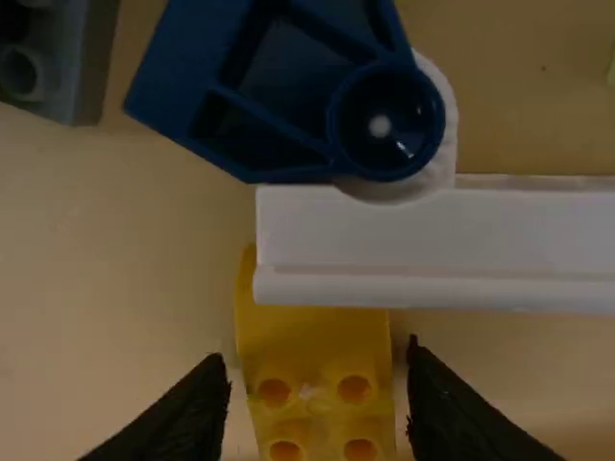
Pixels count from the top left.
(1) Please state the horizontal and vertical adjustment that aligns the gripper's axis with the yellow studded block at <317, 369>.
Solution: 0.0 centimetres to the left / 1.4 centimetres up
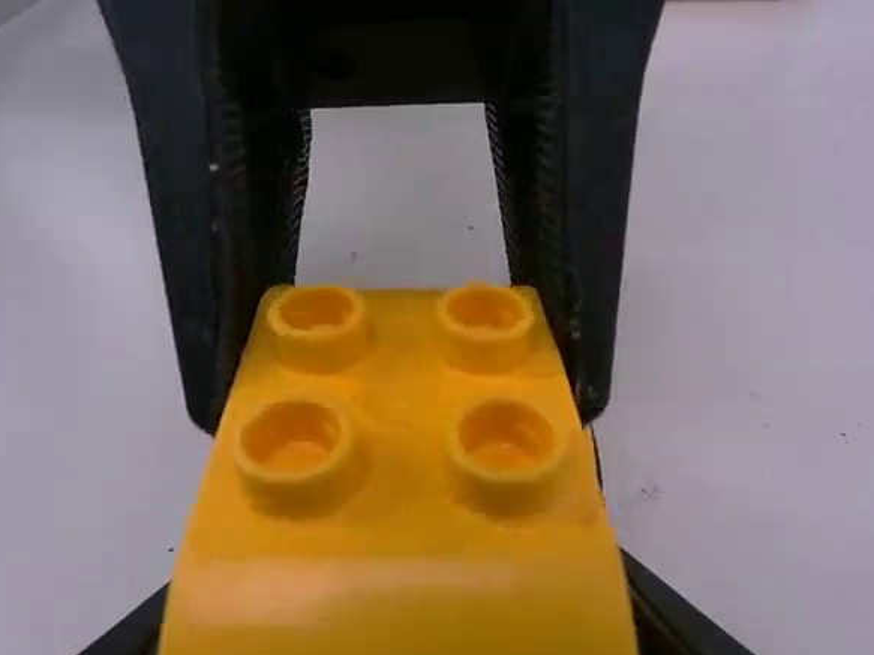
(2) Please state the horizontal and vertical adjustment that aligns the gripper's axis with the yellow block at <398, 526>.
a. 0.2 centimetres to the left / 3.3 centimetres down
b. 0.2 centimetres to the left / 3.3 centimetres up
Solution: b.
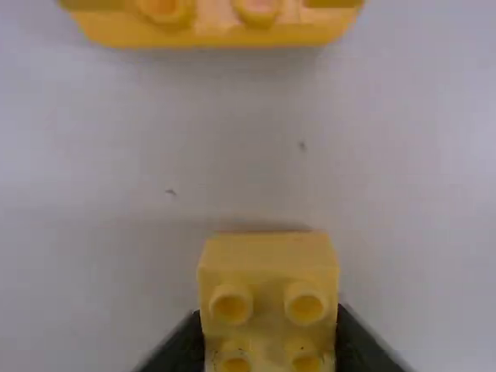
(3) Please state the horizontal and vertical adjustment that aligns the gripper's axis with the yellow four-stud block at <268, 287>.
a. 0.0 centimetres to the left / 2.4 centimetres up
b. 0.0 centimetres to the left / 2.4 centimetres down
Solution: a.
